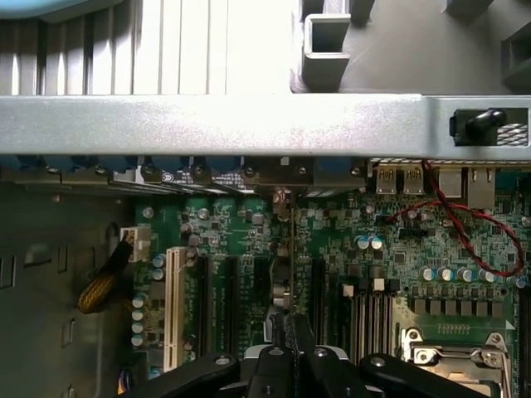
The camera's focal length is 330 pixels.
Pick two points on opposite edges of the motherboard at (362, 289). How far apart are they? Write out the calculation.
Physical span ≈ 27.5 cm
Edges: (135, 276), (518, 298)
Apparent span = √((518 - 135)² + (298 - 276)²) = 384 px
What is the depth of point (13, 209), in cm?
14.3
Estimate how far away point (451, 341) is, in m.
0.23
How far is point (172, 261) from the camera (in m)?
0.23
